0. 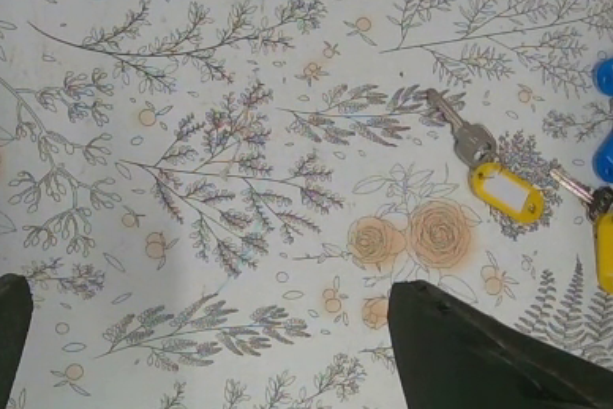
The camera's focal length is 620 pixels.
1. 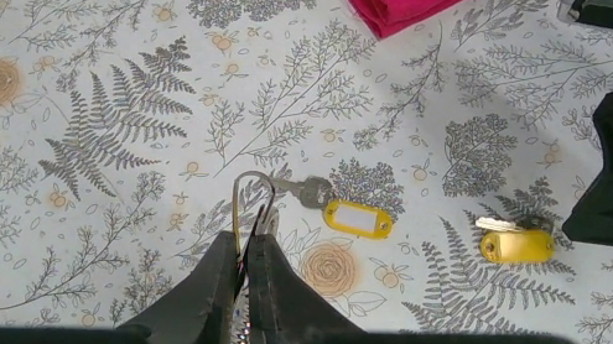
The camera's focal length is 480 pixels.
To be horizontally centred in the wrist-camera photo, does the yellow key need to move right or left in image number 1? left
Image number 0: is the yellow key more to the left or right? right
